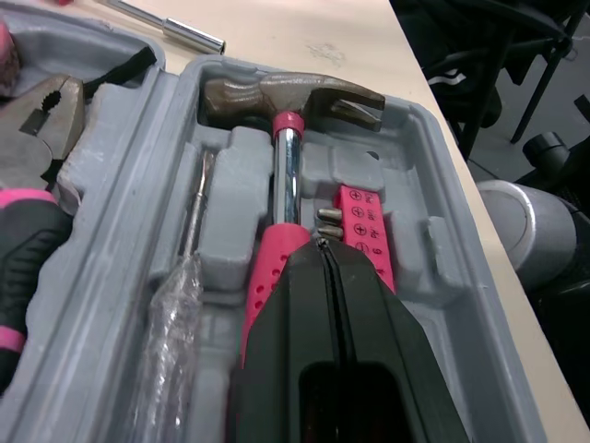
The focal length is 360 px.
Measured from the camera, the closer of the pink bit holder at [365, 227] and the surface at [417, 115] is the pink bit holder at [365, 227].
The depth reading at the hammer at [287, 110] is 14.6 cm.
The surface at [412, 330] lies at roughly 6.3 cm from the camera.
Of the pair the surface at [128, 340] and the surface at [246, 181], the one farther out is the surface at [246, 181].
